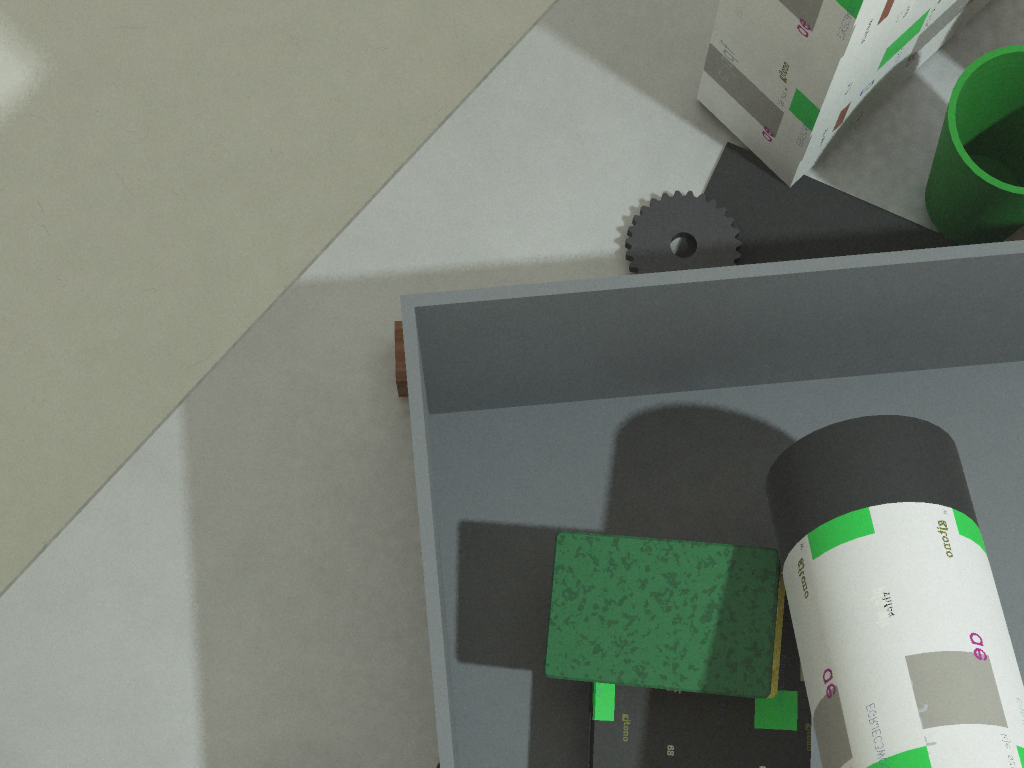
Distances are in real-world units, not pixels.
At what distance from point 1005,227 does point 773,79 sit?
12.3 cm

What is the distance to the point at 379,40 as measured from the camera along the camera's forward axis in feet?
5.73

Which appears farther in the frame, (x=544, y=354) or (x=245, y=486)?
(x=245, y=486)

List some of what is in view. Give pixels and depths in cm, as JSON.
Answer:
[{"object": "sponge", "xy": [665, 614], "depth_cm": 83.4}, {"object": "gear", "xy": [678, 224], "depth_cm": 95.0}]

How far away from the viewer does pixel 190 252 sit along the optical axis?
1.70m

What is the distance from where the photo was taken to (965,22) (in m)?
0.98

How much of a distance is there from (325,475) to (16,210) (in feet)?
2.81

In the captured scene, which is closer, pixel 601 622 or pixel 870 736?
pixel 870 736

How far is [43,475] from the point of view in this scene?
165.5 cm

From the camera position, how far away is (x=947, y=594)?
757 mm

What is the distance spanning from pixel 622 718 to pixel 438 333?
0.578ft

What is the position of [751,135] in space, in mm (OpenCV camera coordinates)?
(107, -111, 952)

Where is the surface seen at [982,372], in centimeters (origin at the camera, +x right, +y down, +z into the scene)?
(20.7, -0.5, 94.0)

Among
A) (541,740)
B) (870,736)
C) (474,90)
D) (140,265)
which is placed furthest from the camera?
(140,265)

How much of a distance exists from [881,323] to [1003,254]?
0.286ft

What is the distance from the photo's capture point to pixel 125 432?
1.66 meters

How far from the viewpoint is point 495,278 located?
953 mm

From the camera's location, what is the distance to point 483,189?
96.3 cm
